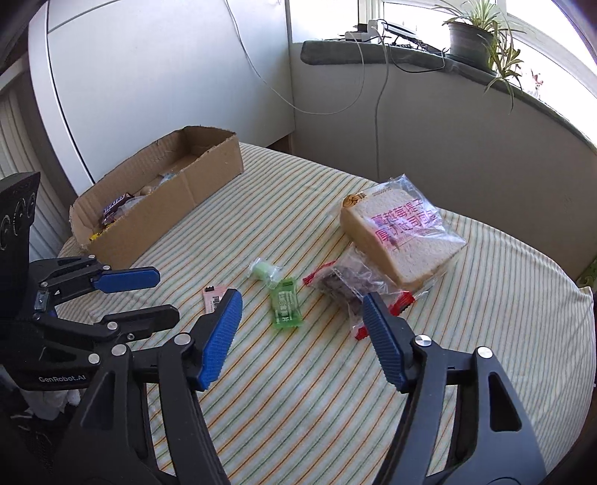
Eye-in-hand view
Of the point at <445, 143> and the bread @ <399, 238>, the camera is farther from the point at <445, 143>.
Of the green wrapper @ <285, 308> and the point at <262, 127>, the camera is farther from the point at <262, 127>.
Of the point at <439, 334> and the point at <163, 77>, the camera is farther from the point at <163, 77>.
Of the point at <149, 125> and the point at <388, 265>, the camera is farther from the point at <149, 125>.
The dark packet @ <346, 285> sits 0.170 meters from the camera.
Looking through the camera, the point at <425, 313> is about 0.173 meters away.
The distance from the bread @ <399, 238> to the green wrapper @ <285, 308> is 0.114 meters.
